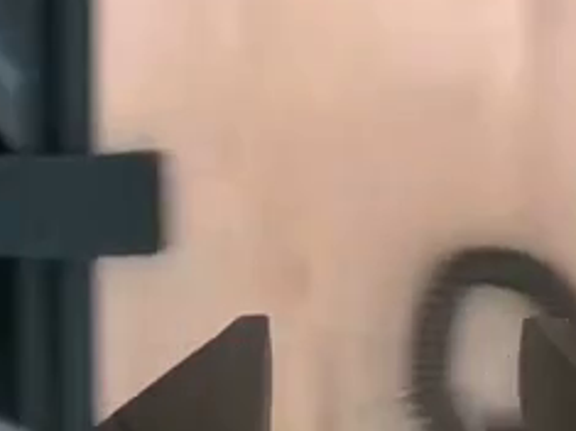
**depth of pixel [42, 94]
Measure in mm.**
Maybe 193 mm.

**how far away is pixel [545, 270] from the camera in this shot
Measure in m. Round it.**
0.18 m or so.

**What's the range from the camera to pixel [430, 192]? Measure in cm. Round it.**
Somewhere near 18 cm.

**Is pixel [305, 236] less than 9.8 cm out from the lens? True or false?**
false

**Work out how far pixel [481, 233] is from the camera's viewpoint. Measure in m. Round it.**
0.18 m, roughly.

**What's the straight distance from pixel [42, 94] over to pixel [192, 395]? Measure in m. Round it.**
Around 0.13 m, point to point.

